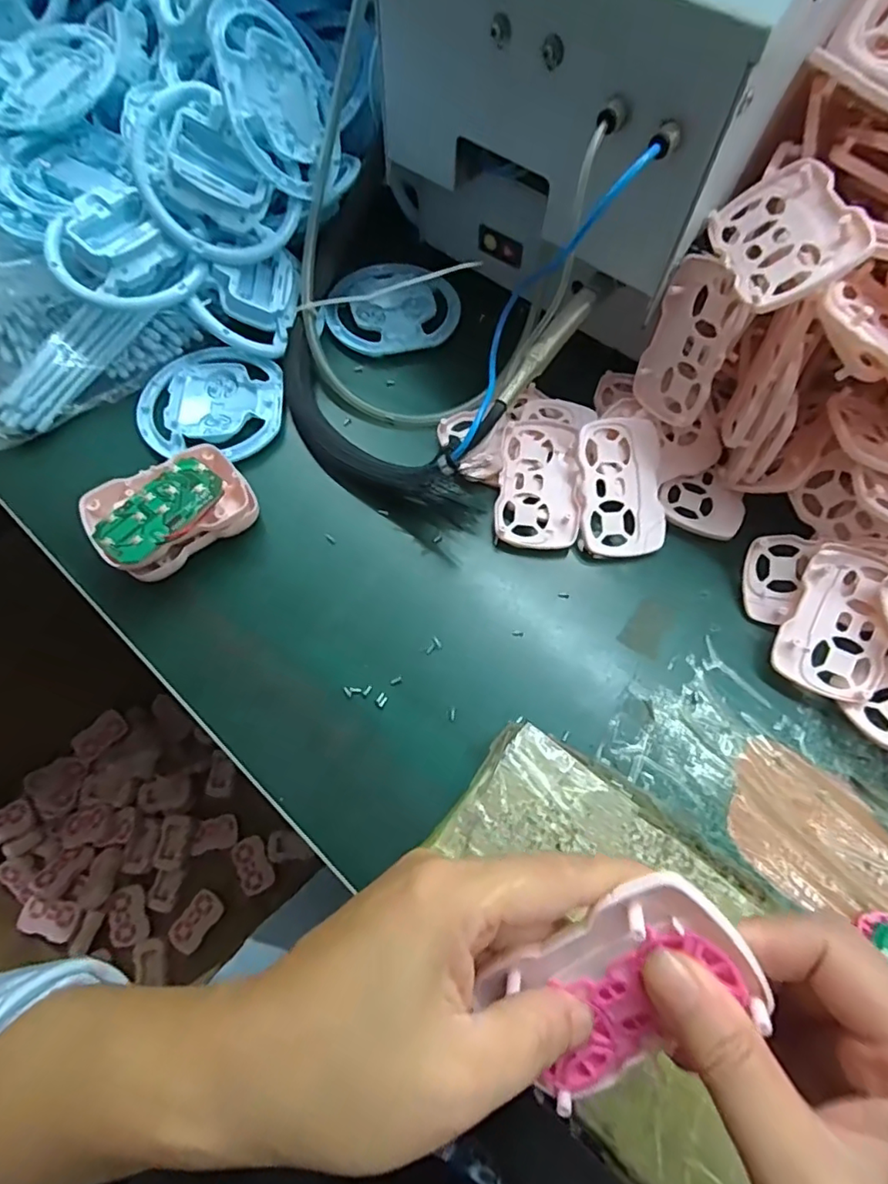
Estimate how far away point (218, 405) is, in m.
0.392
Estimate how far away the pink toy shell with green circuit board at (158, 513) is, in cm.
34.6
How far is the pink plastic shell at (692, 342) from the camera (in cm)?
32.7
